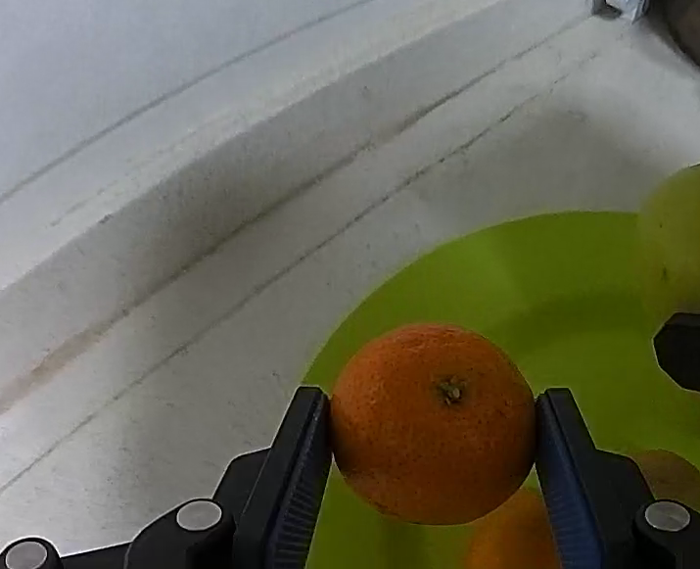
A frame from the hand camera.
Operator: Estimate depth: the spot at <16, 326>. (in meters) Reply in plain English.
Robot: The estimated depth of the spot at <16, 326> from the camera is 0.187 m.
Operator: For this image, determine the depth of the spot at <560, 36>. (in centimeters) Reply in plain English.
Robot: The distance between the lens and the spot at <560, 36> is 33.0 cm.
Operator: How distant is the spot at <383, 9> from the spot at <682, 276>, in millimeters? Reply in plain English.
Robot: The direct distance between the spot at <682, 276> and the spot at <383, 9> works out to 183 mm.
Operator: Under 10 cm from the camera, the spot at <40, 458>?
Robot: No.
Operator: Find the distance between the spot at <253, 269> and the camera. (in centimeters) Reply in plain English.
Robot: Measured from the camera, the spot at <253, 269> is 23.2 cm away.
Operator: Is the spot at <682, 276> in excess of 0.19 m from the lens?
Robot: No.
